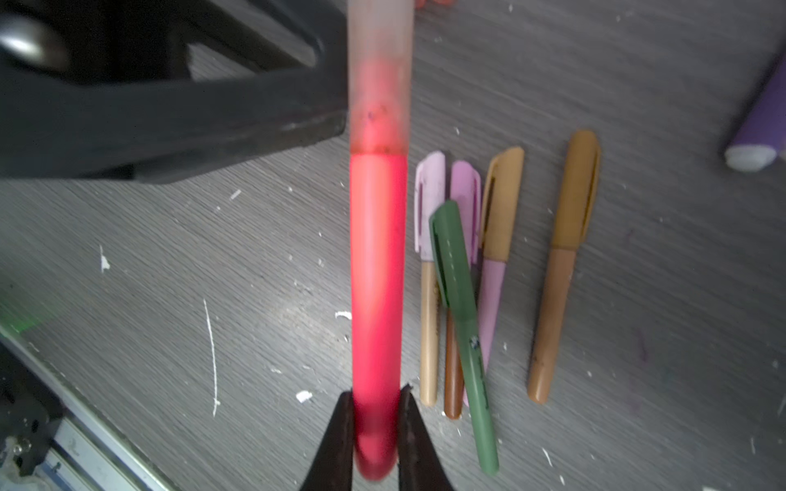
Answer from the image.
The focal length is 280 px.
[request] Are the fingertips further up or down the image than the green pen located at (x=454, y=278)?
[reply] down
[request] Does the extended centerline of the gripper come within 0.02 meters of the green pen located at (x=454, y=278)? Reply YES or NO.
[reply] NO
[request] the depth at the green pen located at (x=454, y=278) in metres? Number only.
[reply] 0.144
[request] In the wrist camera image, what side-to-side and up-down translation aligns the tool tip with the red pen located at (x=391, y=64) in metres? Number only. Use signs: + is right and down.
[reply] 0.005, -0.095
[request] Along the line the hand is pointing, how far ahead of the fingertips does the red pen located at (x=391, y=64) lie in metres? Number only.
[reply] 0.024
